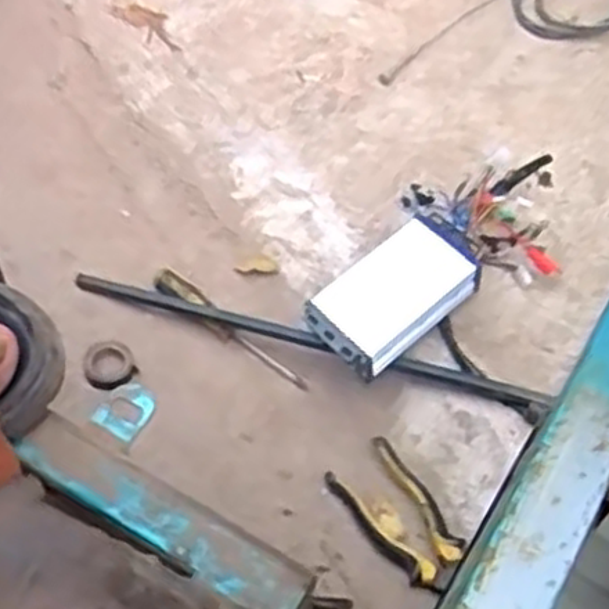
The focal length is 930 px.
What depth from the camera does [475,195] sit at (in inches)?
37.75

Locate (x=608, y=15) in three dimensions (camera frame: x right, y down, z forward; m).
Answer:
(0.377, -0.359, 1.151)

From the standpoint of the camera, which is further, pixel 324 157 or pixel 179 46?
pixel 179 46

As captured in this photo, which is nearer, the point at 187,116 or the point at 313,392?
the point at 313,392

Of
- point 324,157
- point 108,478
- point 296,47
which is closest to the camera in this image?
point 108,478

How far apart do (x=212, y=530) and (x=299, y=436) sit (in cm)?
42.4

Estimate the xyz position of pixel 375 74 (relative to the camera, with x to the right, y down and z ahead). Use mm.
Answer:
(87, -282, 1129)

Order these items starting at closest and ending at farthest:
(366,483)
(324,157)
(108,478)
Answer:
1. (108,478)
2. (366,483)
3. (324,157)

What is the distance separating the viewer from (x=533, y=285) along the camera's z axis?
3.103 ft

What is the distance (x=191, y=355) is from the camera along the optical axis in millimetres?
959

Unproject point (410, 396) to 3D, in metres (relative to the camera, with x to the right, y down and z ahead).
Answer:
(0.102, 0.089, 0.911)

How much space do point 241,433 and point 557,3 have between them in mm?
685

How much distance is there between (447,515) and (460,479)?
0.115ft

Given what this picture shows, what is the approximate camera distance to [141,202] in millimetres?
1084

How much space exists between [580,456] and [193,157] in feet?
2.973

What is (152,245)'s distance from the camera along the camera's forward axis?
3.436ft

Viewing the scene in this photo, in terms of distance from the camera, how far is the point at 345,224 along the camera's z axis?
1.011 m

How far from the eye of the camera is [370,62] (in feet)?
3.749

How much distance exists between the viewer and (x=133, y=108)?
45.92 inches

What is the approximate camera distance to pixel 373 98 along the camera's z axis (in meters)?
1.103

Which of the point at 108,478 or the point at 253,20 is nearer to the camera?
the point at 108,478

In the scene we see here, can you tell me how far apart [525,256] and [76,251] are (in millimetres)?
484

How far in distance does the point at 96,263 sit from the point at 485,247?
41.8 centimetres
